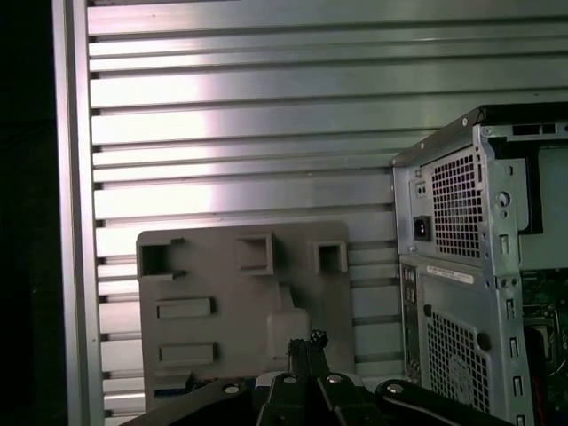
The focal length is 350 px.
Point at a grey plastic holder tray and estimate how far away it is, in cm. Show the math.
Pixel: (227, 293)
Edge pixels: (141, 320), (350, 307)
Span in pixels = √((350 − 141)² + (320 − 307)²) = 209 px
Actual span ≈ 21.6 cm
Distance = focal length × actual span / span in pixels = 350 × 21.6 / 209 = 36.2 cm
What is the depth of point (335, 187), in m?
0.375
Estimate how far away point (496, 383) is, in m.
0.207
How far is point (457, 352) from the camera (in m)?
0.253
